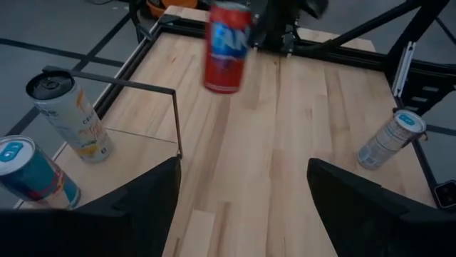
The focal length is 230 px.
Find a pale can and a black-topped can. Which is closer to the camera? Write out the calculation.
Pale can: pixel (404, 128), depth ≈ 39.6 cm
Black-topped can: pixel (62, 103), depth ≈ 28.8 cm
Comparison: 28.8 < 39.6
Closer to the camera: black-topped can
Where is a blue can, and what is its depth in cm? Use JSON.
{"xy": [33, 178], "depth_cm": 26.4}
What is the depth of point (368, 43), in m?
0.818
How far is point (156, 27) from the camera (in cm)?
74.2
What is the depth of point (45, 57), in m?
1.925
